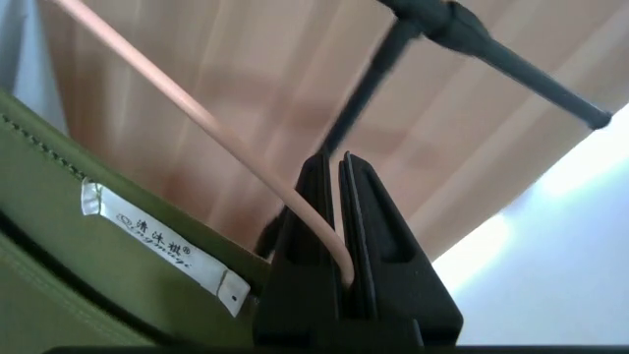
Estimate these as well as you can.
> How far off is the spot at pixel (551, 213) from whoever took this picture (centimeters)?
72.8 centimeters
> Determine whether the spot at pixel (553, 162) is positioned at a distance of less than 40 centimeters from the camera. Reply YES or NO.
NO
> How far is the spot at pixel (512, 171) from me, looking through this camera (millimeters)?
744 millimeters
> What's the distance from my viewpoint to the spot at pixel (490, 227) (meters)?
0.835 meters
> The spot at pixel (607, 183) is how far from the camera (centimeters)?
65.4 centimeters
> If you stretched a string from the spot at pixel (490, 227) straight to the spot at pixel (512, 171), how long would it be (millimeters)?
172 millimeters
